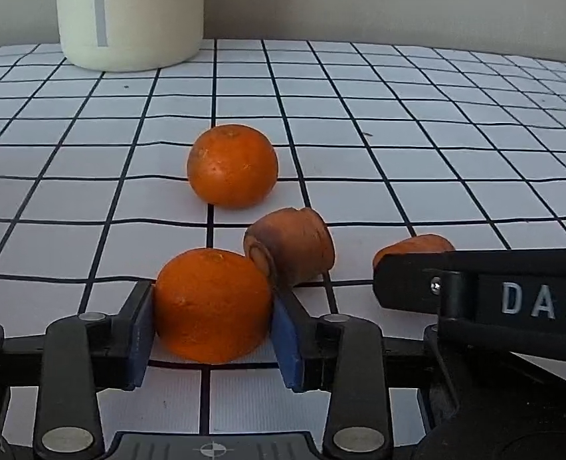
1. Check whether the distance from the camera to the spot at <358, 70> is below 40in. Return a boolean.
True
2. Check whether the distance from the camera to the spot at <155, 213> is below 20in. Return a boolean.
True
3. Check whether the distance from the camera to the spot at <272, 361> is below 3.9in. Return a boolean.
False
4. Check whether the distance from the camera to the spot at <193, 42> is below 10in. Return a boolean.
False
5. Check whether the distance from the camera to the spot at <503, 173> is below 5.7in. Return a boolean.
False
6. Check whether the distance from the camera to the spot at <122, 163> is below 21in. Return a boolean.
True
